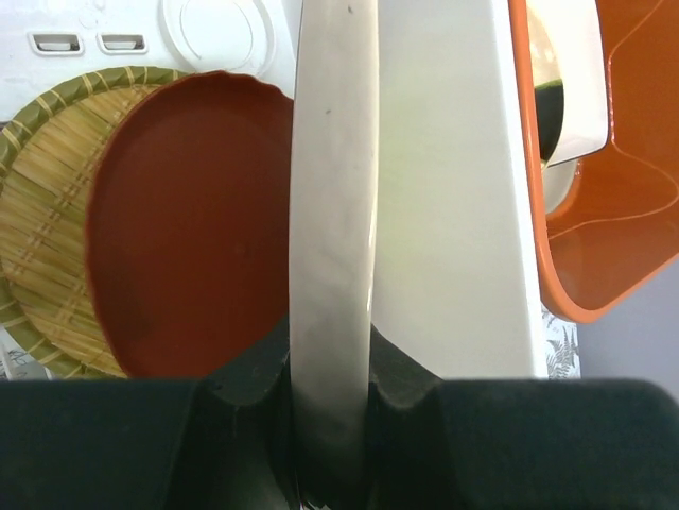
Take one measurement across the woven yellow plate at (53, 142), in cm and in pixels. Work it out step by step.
Real size ≈ 14.4 cm
Opposite edges: (41, 362), (97, 72)
Apparent size = √((97 − 41)² + (362 − 72)²) = 295 px
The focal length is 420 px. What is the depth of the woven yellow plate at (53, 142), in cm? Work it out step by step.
Depth = focal length × real size / apparent size = 420 × 14.4 / 295 = 20.5 cm
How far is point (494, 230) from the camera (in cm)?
20.7
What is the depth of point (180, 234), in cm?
18.3
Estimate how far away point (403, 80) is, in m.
0.22
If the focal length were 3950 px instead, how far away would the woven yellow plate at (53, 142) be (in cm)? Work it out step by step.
Depth = focal length × real size / apparent size = 3950 × 14.4 / 295 = 192.8 cm
